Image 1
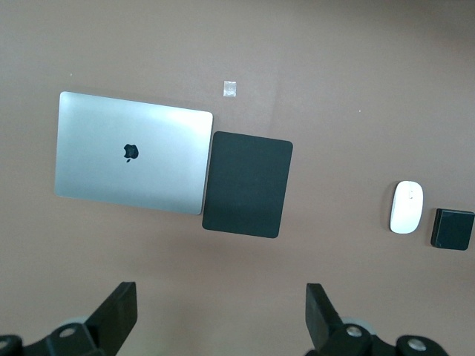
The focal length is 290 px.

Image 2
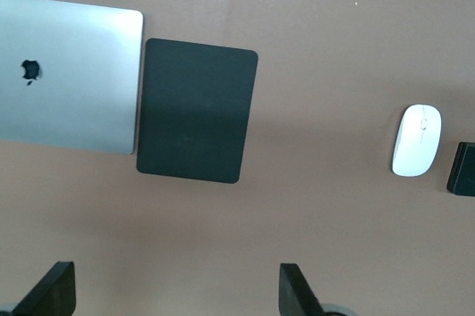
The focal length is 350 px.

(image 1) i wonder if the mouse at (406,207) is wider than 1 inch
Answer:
Yes.
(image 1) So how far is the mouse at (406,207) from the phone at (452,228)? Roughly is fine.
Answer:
Straight line: 5 inches.
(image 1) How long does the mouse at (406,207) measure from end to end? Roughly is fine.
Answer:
4 inches or so.
